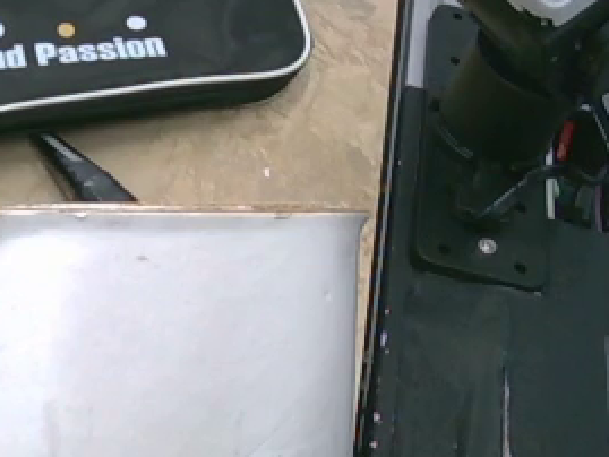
Q1. please estimate depth for the spot at (141, 263)
A. 85 millimeters B. 40 millimeters C. 387 millimeters D. 181 millimeters
A1. A

Q2. Give me the range from the camera to the spot at (322, 69).
A. 299 millimeters B. 538 millimeters
A2. B

Q3. Compared with the spot at (59, 430), is the spot at (476, 274) farther from the camera?
A. Yes B. No
A3. A

Q4. Which of the spot at (499, 354) and the spot at (290, 340) is at the front, depth-wise?
A. the spot at (499, 354) B. the spot at (290, 340)
A4. B

Q5. What's the depth to the spot at (234, 59)?
A. 277 millimeters B. 485 millimeters
A5. B

